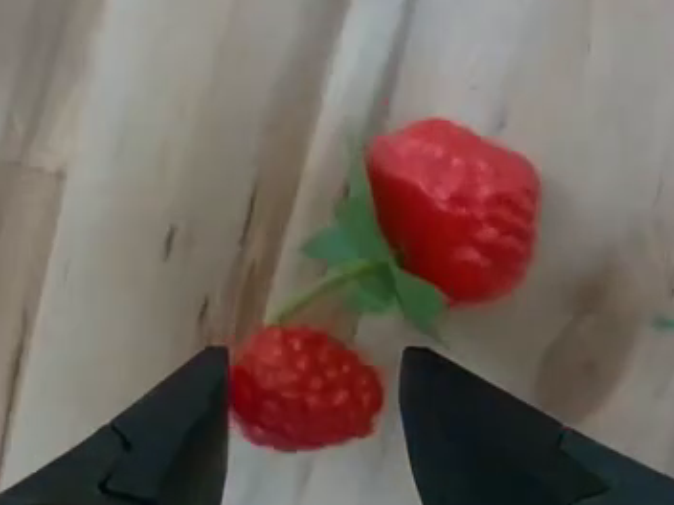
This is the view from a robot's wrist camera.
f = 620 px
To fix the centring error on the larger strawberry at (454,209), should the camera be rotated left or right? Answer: Right
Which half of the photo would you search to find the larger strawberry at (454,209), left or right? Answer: Right
